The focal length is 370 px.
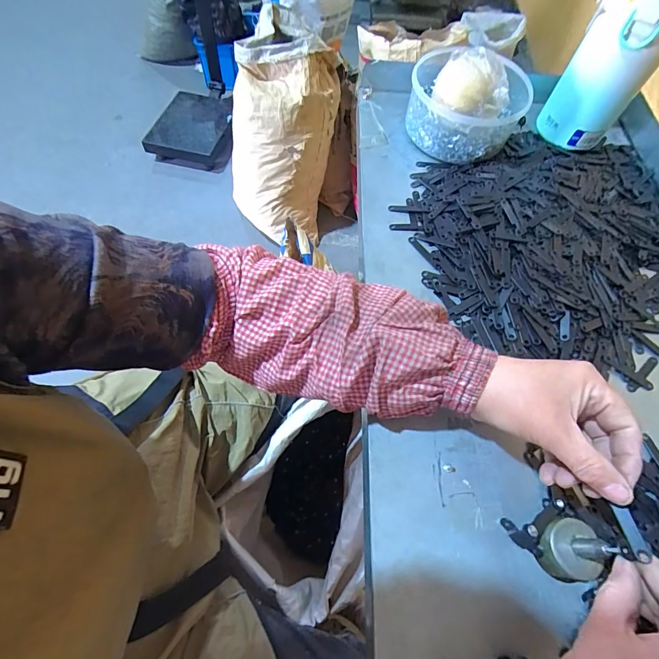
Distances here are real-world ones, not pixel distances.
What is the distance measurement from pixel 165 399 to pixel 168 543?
181 millimetres

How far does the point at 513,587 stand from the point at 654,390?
238mm

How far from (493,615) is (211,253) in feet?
1.154

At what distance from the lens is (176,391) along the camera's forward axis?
52.2 cm

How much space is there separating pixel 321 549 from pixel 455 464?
62.8 centimetres

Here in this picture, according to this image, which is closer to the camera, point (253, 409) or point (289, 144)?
point (253, 409)

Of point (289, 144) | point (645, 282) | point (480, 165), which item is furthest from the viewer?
point (289, 144)

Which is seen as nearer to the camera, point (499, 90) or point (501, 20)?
point (499, 90)

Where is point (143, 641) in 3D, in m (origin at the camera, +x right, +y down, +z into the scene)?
(-0.174, 0.292, 0.346)

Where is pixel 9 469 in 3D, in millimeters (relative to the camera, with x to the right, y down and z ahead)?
(-178, 78, 206)

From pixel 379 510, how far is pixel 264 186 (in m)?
1.191

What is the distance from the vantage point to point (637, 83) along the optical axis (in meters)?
0.445

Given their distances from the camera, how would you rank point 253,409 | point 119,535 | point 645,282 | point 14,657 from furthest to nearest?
point 253,409 > point 645,282 > point 119,535 > point 14,657

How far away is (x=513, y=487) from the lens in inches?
12.20

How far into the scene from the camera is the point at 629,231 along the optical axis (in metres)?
0.434

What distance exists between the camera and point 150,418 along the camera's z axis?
47.1 centimetres

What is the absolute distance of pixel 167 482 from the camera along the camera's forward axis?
16.65 inches

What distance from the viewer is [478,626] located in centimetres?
26.2

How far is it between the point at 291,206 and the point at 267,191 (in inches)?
4.17

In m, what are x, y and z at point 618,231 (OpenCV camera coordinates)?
(0.338, -0.115, 0.433)

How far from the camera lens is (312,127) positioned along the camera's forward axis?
116.6cm

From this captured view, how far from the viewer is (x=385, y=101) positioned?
1.850ft
